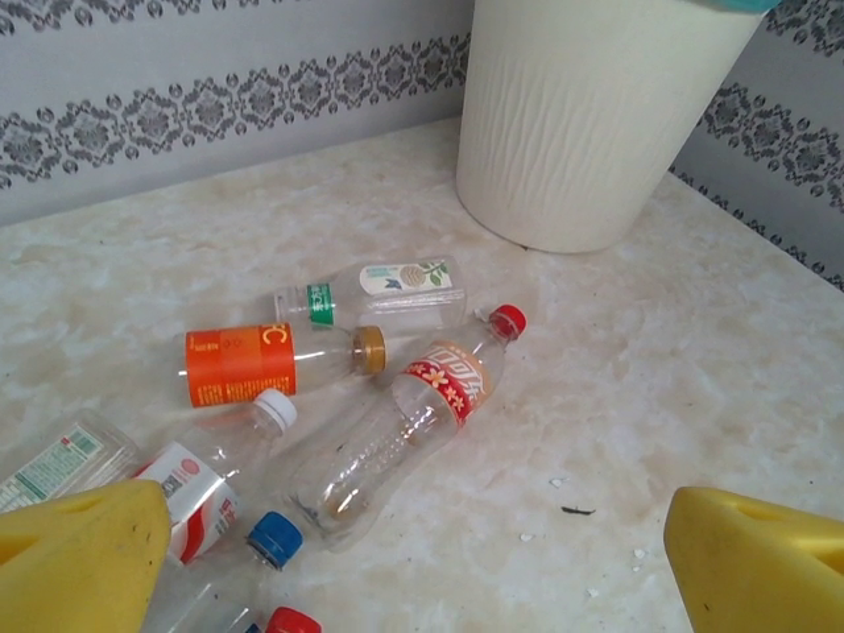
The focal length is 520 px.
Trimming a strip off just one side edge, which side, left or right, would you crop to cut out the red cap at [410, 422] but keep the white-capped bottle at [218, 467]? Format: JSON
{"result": "right"}
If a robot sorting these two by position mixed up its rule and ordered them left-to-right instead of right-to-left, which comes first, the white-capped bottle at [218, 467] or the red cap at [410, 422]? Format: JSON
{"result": "the white-capped bottle"}
